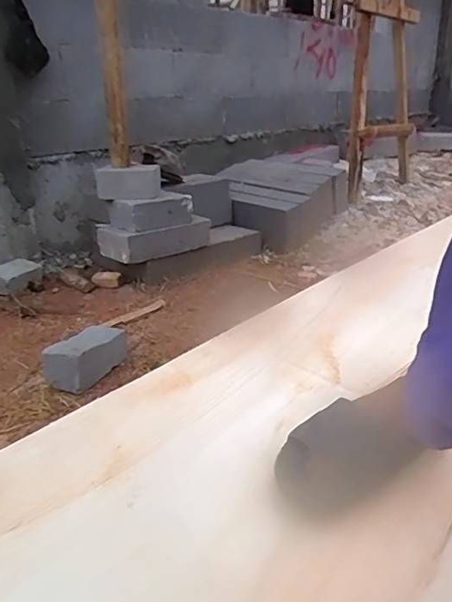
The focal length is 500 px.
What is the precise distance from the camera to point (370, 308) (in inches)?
42.14

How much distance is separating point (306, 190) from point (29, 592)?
6.895 ft

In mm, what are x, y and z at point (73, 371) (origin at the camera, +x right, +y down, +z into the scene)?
(-349, 162, 1158)

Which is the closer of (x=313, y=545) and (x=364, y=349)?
(x=313, y=545)

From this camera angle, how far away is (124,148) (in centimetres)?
185.8

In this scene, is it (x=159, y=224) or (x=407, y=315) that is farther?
(x=159, y=224)

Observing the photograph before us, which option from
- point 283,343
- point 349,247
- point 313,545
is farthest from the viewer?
point 349,247

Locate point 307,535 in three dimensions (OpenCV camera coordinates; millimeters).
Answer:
(87, 251, 532)

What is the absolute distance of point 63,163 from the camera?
2.22 metres

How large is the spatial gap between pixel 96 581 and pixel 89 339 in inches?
32.83

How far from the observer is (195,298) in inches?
69.79

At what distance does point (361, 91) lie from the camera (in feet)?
8.33

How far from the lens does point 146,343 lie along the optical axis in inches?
57.12

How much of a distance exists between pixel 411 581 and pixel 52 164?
2.10 metres

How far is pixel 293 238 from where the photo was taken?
2.34m

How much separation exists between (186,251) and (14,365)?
2.821 ft

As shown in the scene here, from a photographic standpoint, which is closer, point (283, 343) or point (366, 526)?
point (366, 526)

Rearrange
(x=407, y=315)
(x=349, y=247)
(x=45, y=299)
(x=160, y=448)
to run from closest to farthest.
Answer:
(x=160, y=448), (x=407, y=315), (x=45, y=299), (x=349, y=247)

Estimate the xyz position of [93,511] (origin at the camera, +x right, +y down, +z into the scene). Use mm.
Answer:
(-146, 233, 557)

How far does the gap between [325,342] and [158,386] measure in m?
0.32

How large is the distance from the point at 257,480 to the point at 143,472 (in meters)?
0.14

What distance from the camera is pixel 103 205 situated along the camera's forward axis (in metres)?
2.00

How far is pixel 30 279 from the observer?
1.97m
